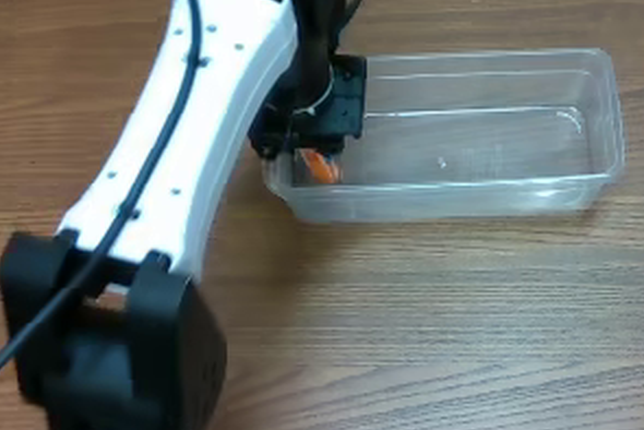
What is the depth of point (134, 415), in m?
0.51
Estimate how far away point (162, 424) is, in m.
0.50
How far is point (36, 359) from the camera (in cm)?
49.3
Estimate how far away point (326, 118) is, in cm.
72.4
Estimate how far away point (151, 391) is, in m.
0.49
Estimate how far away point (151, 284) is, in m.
0.46
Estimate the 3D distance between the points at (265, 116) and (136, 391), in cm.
28.5
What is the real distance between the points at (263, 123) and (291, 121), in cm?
2.3
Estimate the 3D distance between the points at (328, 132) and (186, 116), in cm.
21.9
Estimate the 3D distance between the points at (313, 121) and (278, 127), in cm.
2.6
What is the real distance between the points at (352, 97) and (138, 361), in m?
0.31
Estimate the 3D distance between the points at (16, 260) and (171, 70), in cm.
12.5
